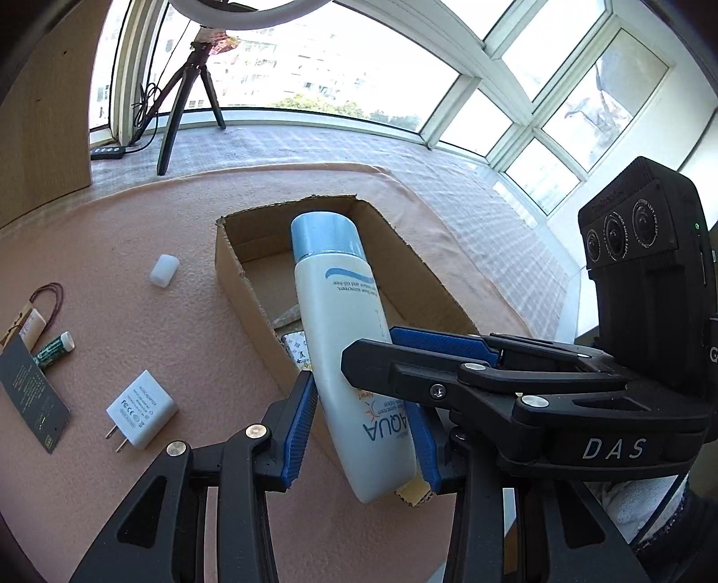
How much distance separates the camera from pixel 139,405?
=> around 5.1 inches
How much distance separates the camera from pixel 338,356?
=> around 4.4 inches
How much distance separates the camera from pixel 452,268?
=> around 16.5 inches
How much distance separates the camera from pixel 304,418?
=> around 3.6 inches
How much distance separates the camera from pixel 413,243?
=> around 16.0 inches
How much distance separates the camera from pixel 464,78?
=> around 24.5 inches
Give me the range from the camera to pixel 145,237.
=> around 8.5 inches
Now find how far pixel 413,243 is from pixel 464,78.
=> around 28.7 inches
